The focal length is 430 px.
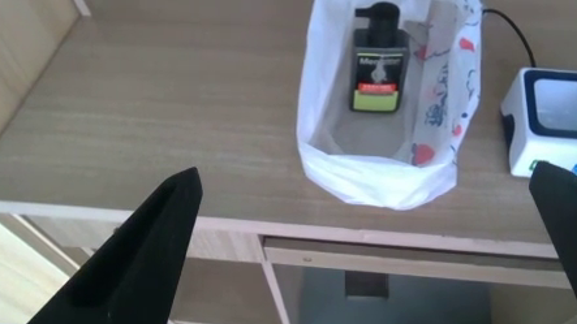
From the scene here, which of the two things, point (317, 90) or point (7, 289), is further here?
point (7, 289)

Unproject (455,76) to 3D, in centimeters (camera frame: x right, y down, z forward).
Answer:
(17.1, -8.8, 43.5)

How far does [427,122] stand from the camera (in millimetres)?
482

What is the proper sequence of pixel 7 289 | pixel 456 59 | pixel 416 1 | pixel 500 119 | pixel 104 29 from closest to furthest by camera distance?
pixel 456 59, pixel 500 119, pixel 416 1, pixel 104 29, pixel 7 289

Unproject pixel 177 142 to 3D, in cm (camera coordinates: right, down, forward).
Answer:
(-12.6, -2.1, 50.9)

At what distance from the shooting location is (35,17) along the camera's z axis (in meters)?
0.586

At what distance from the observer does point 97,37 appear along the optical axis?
25.01 inches

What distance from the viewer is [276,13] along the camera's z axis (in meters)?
0.648

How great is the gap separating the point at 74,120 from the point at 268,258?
0.289m

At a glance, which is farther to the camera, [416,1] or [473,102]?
[416,1]

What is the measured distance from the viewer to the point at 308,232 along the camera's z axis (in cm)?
43.6

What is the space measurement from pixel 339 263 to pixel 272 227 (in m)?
0.144

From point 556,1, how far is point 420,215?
17.89 inches

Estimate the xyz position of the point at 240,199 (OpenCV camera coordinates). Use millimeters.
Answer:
(-49, 40, 454)

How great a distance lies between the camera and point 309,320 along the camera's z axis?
103.6cm

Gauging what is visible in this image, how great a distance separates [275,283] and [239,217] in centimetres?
26.1

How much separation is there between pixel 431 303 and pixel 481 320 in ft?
0.410

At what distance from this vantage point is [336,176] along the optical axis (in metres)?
0.402

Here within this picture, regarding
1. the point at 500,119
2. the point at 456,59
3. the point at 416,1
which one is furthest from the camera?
the point at 416,1

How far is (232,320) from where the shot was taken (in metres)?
0.940

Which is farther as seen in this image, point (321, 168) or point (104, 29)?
point (104, 29)

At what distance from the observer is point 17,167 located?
0.504 meters

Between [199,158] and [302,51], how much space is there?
214mm
